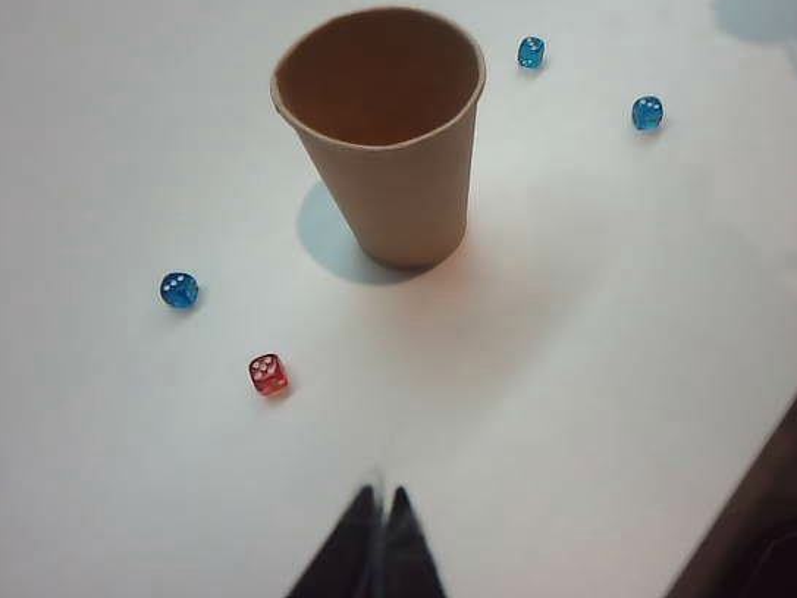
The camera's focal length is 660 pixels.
sideways alignment to the red die:
6.3 centimetres to the left.
fingertip-to-tan paper cup displacement:
2.0 centimetres to the left; 0.2 centimetres up; 21.1 centimetres forward.
axial distance tip to the red die:
14.2 centimetres.
